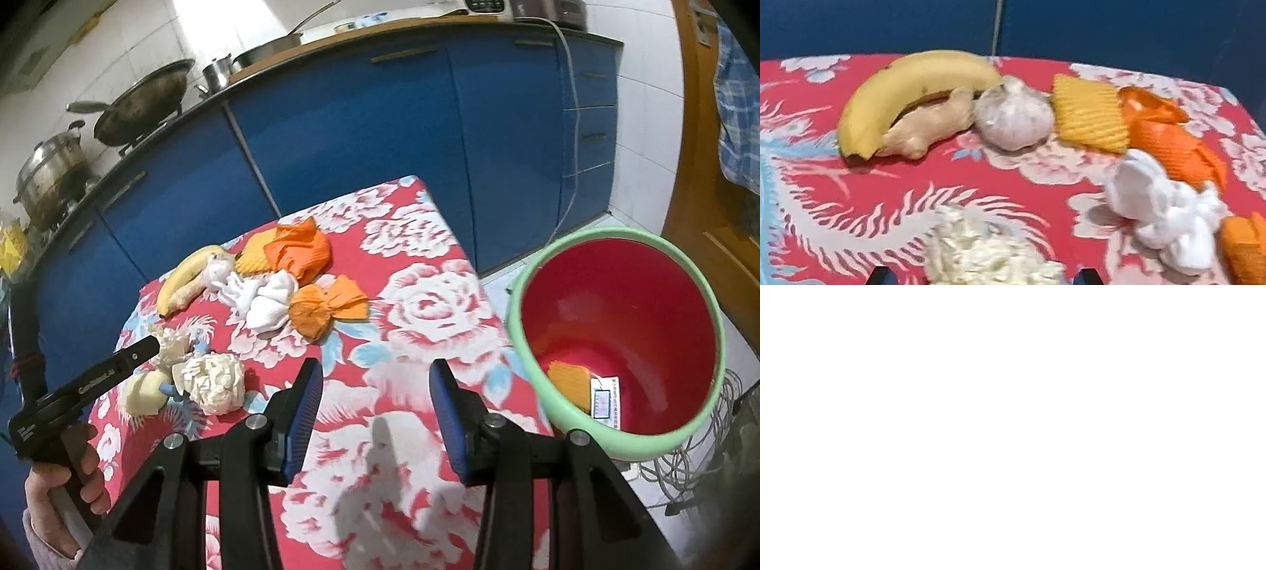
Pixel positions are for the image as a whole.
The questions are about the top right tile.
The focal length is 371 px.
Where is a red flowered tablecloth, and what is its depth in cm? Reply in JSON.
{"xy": [770, 201], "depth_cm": 20.6}
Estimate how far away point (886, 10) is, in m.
0.421
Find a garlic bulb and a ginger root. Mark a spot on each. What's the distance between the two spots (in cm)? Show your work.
Garlic bulb: at (1013, 119), depth: about 23.7 cm
Ginger root: at (932, 129), depth: about 24.2 cm
Difference in the image plane: about 5.3 cm
Depth difference = 24.2 - 23.7 = 0.5 cm
Distance = sqrt(difference in the image plane^2 + depth difference^2) = sqrt(5.3^2 + 0.5^2) = 5.3 cm
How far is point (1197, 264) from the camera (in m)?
0.180
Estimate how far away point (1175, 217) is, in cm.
18.5
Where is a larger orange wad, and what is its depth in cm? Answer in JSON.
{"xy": [1172, 135], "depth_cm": 23.3}
